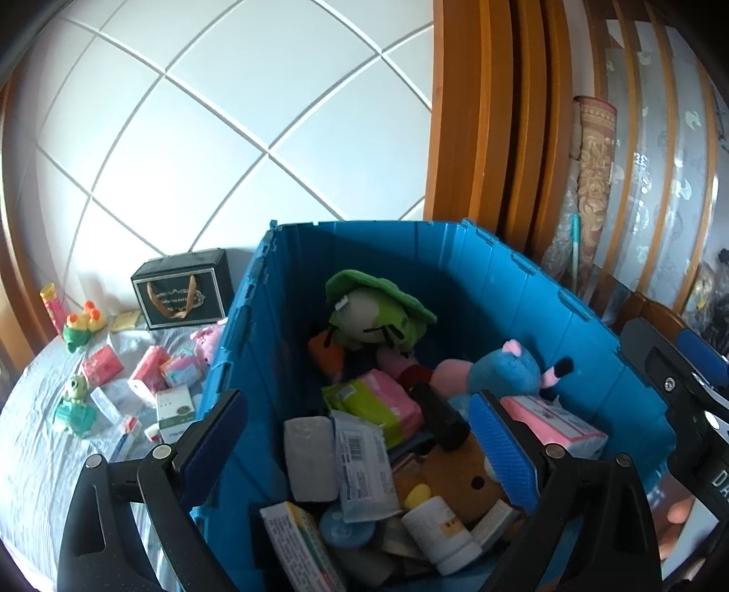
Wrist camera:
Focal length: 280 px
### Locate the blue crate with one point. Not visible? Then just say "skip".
(538, 309)

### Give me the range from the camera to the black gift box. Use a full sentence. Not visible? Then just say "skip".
Seen from the camera, the black gift box lies at a depth of 61.7 cm.

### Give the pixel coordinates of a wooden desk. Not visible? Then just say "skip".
skip

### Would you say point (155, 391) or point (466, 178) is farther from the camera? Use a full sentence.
In this photo, of point (155, 391) and point (466, 178), the more distant one is point (466, 178).

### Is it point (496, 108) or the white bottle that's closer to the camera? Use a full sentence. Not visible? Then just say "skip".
Of point (496, 108) and the white bottle, the one in front from the camera's view is the white bottle.

